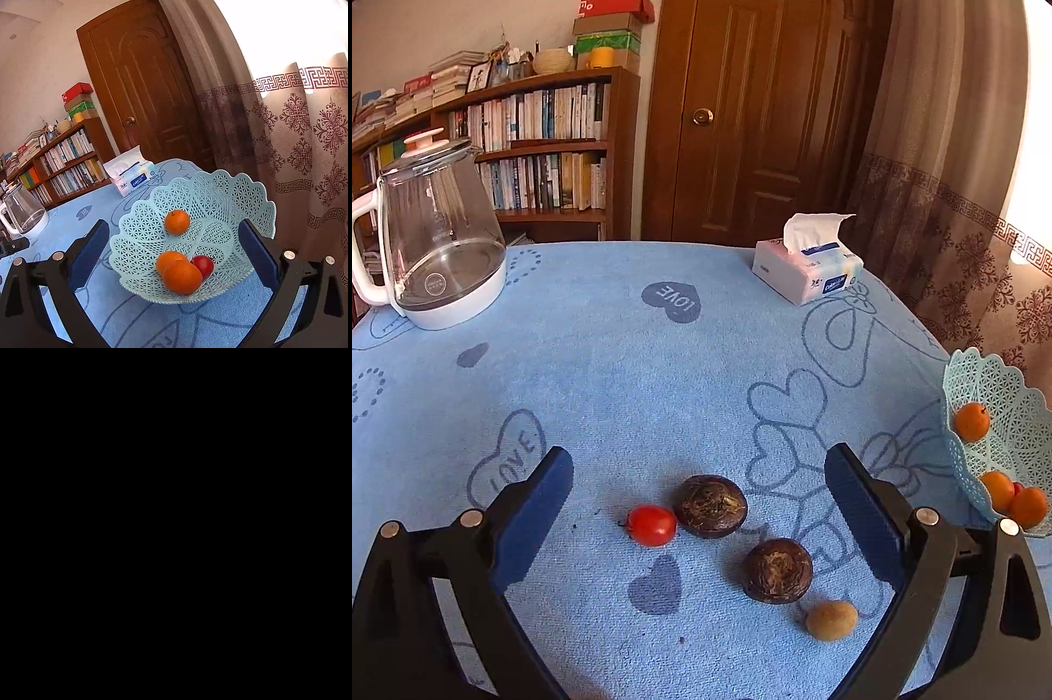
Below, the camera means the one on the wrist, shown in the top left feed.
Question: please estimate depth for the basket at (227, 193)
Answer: 25.0 centimetres

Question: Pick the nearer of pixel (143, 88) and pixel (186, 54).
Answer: pixel (186, 54)

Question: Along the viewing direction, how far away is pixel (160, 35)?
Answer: 99.8 centimetres

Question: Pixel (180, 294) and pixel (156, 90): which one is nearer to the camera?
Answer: pixel (180, 294)

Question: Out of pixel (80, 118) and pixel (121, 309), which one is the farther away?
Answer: pixel (80, 118)

